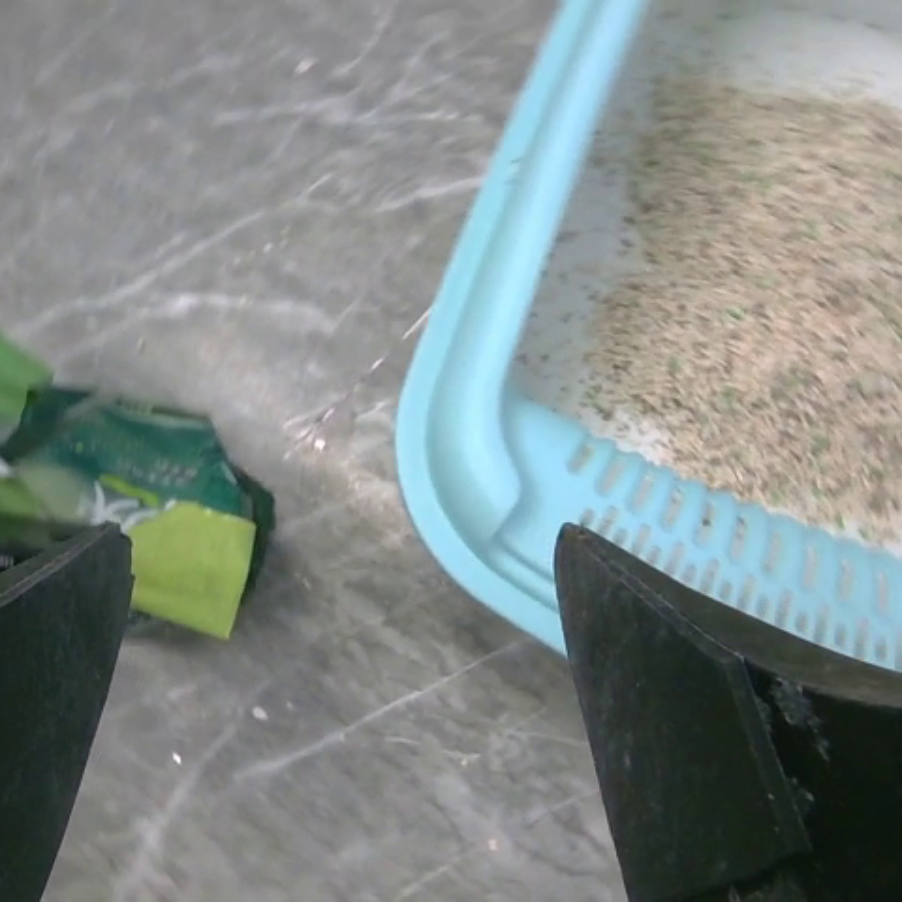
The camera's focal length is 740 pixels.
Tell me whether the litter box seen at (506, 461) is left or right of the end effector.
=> right
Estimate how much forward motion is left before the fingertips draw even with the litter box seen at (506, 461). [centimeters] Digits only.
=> 9.3
